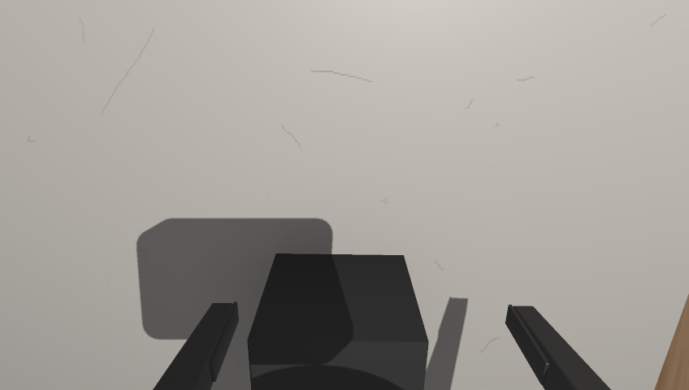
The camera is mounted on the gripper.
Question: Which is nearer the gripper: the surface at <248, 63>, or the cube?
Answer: The cube is nearest.

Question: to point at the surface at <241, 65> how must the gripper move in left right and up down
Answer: 4.5 centimeters to the left and 7.2 centimeters up, then it's aligned.

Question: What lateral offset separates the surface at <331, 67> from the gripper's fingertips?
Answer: From here, 1.3 centimeters to the left.

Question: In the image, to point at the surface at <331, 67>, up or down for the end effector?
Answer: Up from the camera's view.

